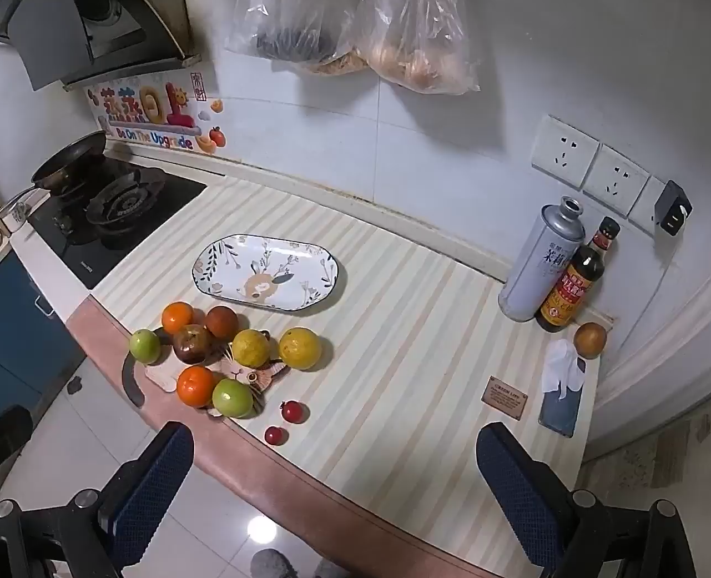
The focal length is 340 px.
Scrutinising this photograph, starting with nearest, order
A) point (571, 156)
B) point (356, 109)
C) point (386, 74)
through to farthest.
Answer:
point (386, 74) < point (571, 156) < point (356, 109)

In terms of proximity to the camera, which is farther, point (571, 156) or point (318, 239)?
point (318, 239)

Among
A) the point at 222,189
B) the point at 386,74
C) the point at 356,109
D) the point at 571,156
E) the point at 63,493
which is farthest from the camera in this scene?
the point at 63,493

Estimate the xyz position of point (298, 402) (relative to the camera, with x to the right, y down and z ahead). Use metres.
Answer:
(-0.083, 0.166, 0.482)

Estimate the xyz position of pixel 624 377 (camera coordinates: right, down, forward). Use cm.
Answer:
(49.2, 14.1, 46.7)

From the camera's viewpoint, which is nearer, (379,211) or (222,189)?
(379,211)

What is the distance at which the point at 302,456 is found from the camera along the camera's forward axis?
430mm

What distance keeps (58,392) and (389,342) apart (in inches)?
66.93

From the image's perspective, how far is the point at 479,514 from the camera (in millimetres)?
380

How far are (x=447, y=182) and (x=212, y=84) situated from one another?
1.879ft

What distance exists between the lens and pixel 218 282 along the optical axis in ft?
2.002

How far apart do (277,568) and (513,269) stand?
43.49 inches

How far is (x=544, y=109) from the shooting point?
0.391 meters

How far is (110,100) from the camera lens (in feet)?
2.811

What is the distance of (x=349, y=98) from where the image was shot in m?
0.548

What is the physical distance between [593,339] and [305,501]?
0.548 meters

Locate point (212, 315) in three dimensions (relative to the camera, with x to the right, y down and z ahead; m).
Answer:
(-0.228, 0.038, 0.516)

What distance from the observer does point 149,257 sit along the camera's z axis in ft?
2.179

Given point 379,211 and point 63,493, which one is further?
point 63,493

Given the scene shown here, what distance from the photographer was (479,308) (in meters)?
0.601

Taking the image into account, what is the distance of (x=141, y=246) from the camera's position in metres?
0.688

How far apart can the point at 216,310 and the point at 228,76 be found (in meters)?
0.519

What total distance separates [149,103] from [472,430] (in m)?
1.156
